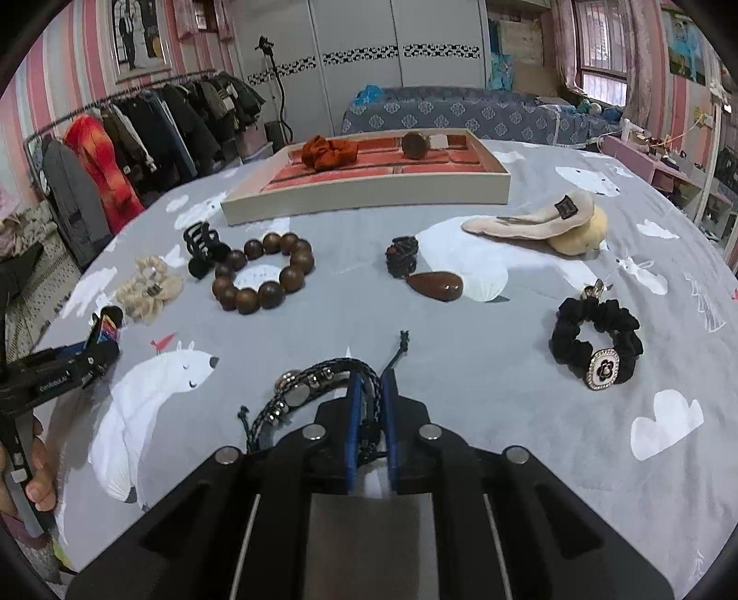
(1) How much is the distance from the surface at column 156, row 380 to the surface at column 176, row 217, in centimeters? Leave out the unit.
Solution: 36.1
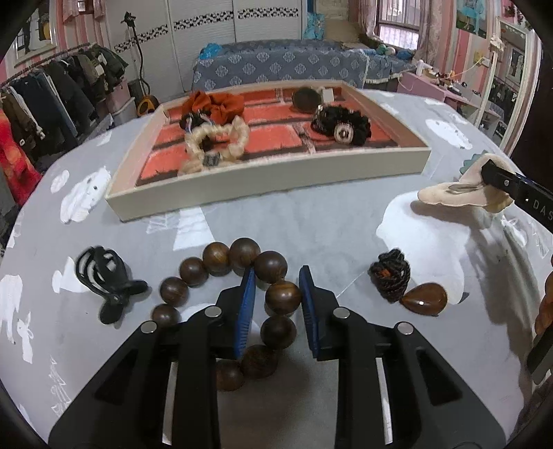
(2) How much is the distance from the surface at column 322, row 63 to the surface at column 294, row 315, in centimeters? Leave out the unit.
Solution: 164.1
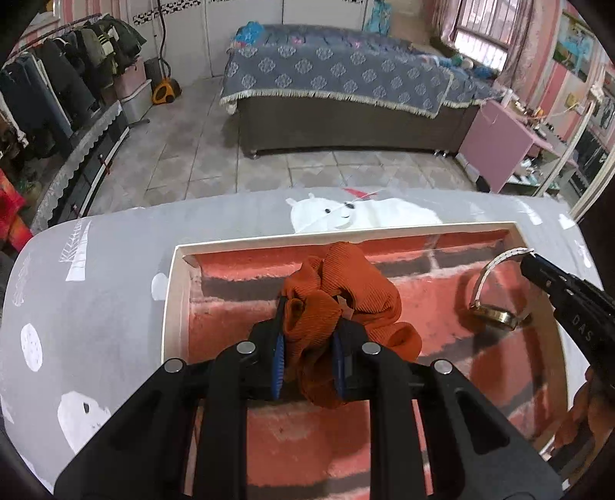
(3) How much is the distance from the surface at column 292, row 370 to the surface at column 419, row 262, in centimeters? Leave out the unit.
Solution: 15.0
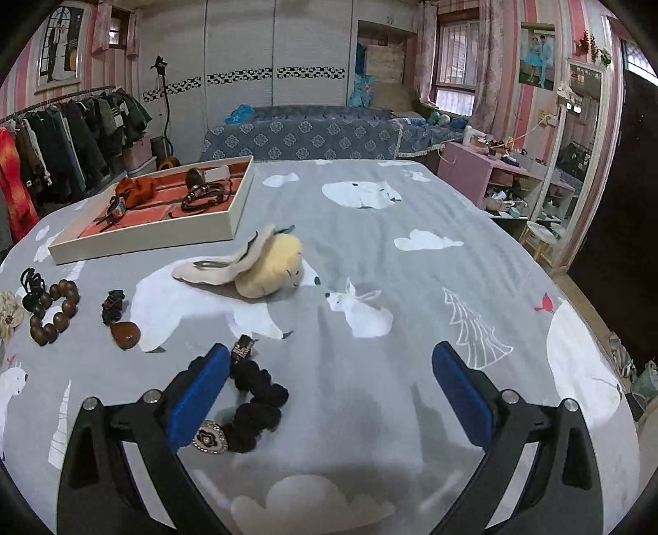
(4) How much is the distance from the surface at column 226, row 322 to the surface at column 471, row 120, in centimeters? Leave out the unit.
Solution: 268.1
